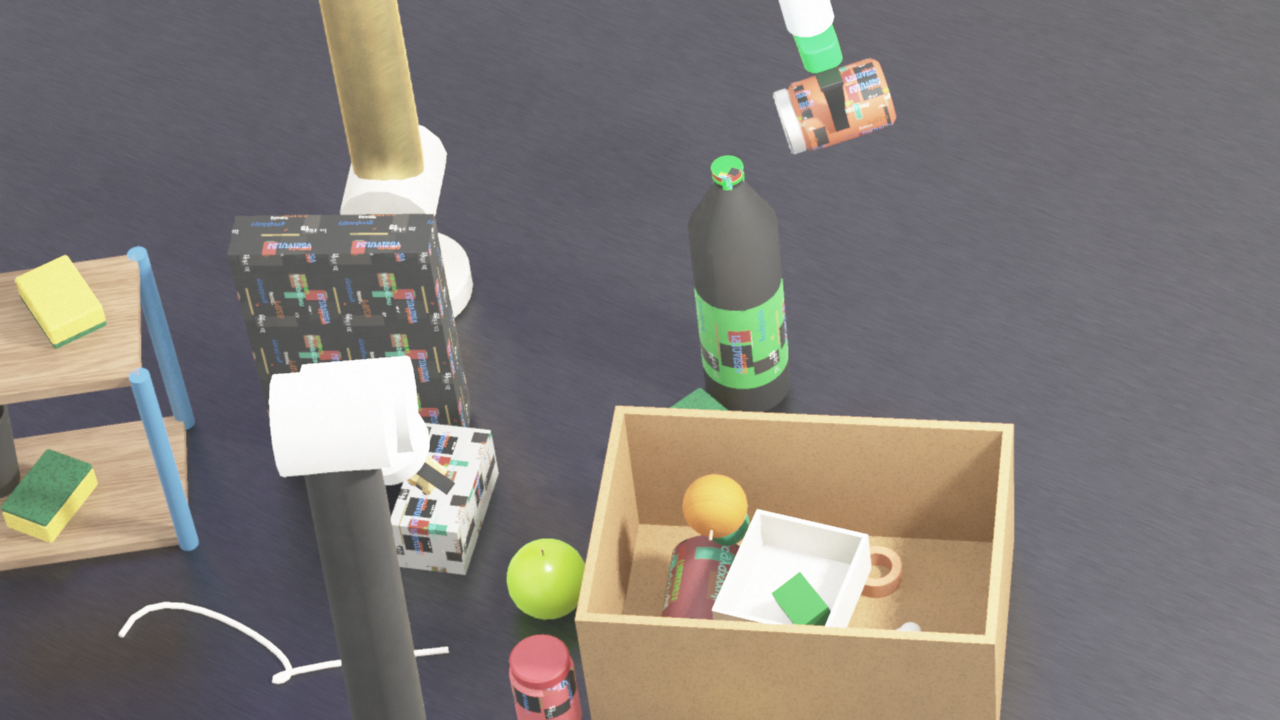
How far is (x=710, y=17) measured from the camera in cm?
378.2

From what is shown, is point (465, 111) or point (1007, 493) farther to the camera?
point (465, 111)

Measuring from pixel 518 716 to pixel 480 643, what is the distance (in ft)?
0.396

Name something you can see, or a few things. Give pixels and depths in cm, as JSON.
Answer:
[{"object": "block", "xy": [801, 602], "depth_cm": 304.0}]

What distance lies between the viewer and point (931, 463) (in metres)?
3.149

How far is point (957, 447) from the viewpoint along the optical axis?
3.127 m

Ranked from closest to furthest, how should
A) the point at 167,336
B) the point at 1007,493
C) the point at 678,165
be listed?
the point at 1007,493 < the point at 167,336 < the point at 678,165

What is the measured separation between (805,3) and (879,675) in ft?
2.115

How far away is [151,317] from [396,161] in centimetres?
29.2

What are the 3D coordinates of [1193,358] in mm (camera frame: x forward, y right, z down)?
(3367, 565, -2)

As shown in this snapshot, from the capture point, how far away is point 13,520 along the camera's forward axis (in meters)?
3.320

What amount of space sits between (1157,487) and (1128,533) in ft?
0.216

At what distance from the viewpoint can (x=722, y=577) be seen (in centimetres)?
313.1

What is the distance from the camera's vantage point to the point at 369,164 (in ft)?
10.954

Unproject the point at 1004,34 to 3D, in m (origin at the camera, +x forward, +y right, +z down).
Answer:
(3.719, 0.411, -0.367)

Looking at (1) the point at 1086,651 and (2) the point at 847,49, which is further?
(2) the point at 847,49

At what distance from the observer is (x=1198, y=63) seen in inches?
144.09

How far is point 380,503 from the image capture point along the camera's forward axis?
99.56 inches
